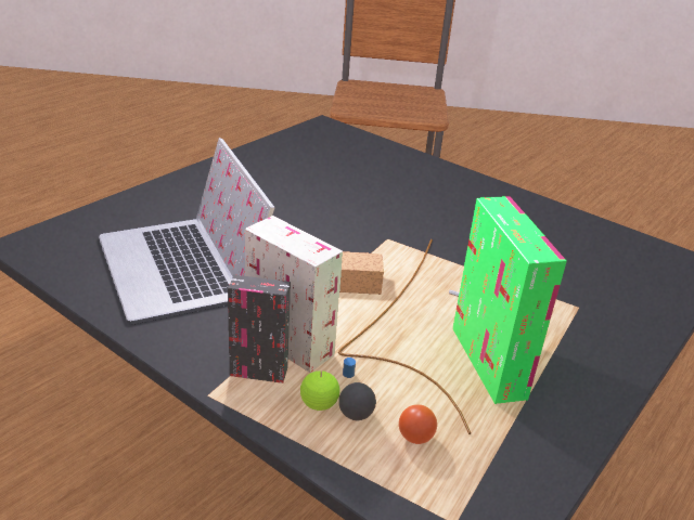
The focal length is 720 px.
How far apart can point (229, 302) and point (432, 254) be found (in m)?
0.571

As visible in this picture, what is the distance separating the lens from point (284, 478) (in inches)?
70.40

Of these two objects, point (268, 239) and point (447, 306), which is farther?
point (447, 306)

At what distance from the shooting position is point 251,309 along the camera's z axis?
1079 mm

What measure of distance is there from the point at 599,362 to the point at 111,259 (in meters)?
0.924

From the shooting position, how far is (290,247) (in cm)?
110.4

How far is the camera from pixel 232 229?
54.19 inches

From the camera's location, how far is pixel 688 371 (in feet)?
7.391

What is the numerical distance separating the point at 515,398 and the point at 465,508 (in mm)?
238

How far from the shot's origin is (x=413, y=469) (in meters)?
1.021

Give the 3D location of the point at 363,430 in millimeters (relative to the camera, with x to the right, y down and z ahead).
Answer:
(25, 255, 1077)

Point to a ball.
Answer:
(418, 424)

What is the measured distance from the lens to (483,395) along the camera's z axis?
3.804ft

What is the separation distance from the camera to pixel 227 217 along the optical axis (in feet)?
4.605

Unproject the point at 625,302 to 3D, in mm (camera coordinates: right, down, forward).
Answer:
(544, 84, 1414)

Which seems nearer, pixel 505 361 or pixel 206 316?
pixel 505 361

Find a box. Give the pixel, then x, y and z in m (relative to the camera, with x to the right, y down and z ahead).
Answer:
(361, 273), at (0.027, 0.025, 1.351)

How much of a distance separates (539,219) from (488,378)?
2.075 feet

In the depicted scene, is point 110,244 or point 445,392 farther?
point 110,244
